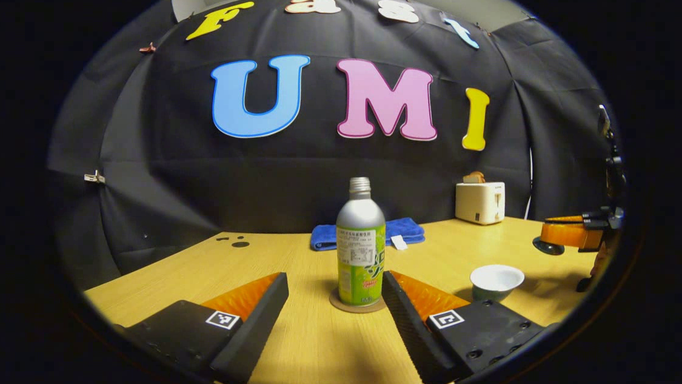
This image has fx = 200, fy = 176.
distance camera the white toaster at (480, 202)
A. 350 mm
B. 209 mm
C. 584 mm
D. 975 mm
C
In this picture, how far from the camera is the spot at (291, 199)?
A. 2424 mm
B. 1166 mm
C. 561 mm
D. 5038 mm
C
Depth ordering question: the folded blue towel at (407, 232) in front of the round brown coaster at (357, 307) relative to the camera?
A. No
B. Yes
A
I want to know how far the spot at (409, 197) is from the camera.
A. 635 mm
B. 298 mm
A
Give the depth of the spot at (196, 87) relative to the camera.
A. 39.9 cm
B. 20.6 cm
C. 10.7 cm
A
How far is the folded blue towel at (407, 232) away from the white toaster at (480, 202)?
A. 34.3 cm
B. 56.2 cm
A
